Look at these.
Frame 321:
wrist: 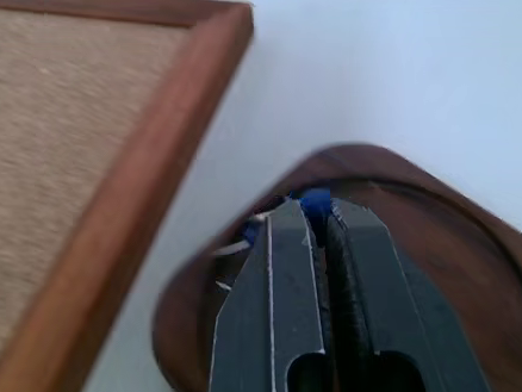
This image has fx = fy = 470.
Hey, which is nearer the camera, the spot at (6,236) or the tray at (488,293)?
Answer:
The tray at (488,293)
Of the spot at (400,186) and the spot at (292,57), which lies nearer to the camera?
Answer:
The spot at (400,186)
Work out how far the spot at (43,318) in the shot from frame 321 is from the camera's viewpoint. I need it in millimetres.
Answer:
123 millimeters
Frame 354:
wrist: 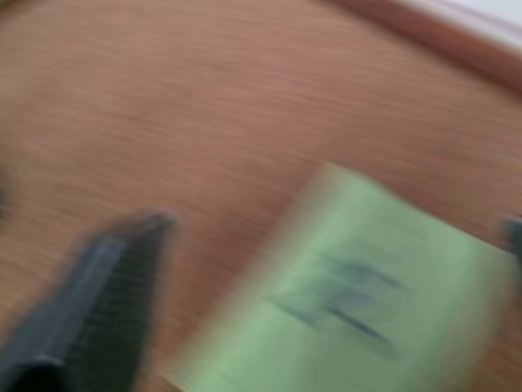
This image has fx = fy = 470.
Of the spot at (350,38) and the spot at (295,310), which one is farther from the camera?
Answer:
The spot at (350,38)
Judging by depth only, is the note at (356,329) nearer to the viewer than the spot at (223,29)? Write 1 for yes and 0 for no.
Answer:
1
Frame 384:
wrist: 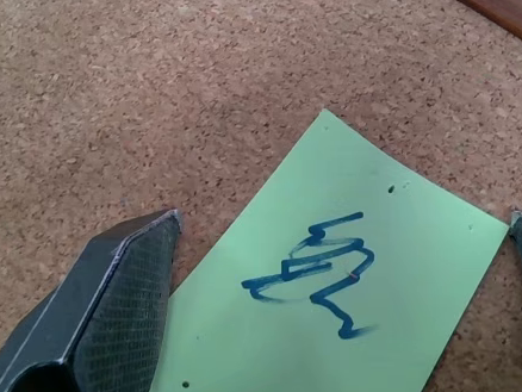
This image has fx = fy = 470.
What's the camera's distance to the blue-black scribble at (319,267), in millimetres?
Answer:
101 millimeters
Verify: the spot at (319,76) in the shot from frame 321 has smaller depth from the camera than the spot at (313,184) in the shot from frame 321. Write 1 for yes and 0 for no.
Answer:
0
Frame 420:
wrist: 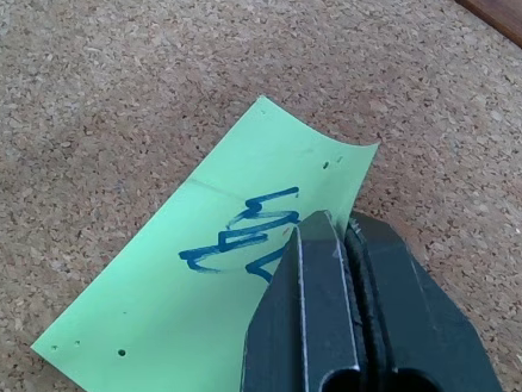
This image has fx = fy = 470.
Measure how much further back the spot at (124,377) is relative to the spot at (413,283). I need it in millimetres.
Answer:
24 millimeters
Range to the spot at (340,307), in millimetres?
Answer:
66 millimeters
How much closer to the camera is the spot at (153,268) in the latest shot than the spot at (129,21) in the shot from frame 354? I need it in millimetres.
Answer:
110 millimeters
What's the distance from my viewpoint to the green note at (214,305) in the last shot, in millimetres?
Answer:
99 millimeters
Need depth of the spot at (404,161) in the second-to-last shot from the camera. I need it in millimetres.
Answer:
114 millimeters
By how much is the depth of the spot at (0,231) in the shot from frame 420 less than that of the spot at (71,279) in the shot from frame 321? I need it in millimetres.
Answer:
22 millimeters
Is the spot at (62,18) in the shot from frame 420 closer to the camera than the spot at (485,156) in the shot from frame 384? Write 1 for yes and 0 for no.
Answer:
0
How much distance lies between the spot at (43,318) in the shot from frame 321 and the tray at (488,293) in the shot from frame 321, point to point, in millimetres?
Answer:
113 millimeters
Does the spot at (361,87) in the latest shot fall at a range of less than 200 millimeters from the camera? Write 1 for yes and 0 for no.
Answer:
1
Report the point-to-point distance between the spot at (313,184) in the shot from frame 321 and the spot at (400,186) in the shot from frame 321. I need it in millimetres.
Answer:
25 millimeters
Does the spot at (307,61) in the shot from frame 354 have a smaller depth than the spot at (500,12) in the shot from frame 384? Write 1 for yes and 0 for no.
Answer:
0
